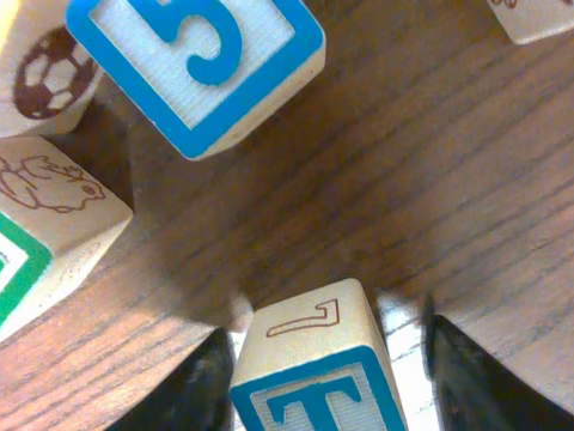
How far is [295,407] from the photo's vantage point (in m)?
0.075

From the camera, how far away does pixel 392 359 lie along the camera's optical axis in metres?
0.105

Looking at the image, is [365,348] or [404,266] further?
[404,266]

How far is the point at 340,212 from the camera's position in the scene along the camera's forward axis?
96 millimetres

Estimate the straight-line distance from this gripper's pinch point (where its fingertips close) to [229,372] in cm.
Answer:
2.3

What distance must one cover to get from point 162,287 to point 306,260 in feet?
0.129

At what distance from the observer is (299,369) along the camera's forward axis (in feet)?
0.239

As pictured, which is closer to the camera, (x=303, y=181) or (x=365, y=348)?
(x=365, y=348)

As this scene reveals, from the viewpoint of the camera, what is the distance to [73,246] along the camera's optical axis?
0.077 m

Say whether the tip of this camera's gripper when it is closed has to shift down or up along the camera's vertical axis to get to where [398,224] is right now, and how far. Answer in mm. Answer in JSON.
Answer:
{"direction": "up", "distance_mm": 32}

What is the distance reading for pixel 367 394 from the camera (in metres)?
0.073

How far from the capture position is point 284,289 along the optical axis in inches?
4.05

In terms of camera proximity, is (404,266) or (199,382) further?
(404,266)

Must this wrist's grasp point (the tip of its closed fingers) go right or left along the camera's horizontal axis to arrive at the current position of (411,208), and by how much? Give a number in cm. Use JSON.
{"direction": "right", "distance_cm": 2.3}

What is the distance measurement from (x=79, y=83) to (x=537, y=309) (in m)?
0.124

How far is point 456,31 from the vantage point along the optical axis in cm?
8.4

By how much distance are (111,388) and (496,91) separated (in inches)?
5.10

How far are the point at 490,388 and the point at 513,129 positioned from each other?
0.194ft

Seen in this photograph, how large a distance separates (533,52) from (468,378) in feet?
0.239

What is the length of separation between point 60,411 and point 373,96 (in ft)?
0.409

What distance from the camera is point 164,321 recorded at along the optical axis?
108mm

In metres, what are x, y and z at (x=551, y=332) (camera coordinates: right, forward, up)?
(0.072, 0.099, -0.032)

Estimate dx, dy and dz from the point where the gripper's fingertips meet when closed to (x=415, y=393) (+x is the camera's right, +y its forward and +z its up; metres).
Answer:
(0.029, 0.013, -0.016)

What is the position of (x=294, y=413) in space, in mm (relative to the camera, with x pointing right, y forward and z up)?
(2, 75, -38)

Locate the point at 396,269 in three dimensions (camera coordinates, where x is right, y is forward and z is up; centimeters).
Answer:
(2.9, 9.9, -1.4)
